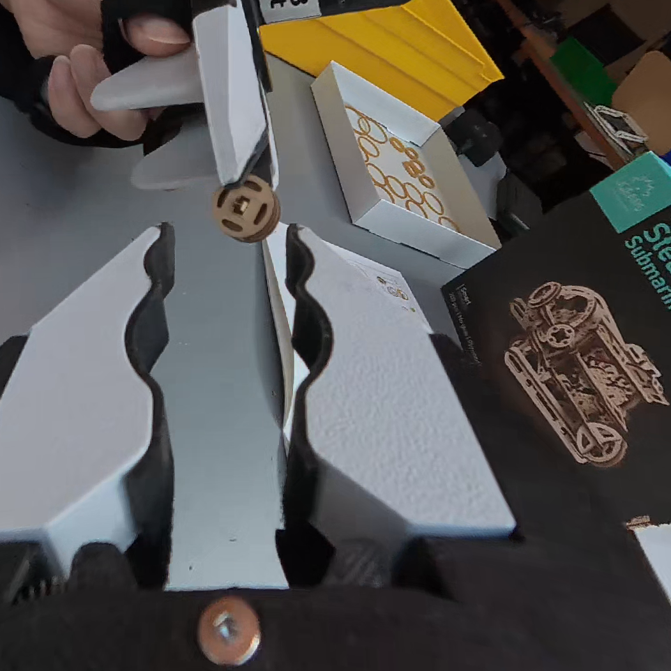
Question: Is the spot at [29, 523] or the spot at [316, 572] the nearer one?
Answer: Between the spot at [29, 523] and the spot at [316, 572], the one closer to the camera is the spot at [29, 523].

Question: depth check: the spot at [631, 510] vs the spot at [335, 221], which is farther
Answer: Of the spot at [631, 510] and the spot at [335, 221], the one with the larger depth is the spot at [335, 221].

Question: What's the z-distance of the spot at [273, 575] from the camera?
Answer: The spot at [273, 575] has a depth from the camera of 9.1 in.

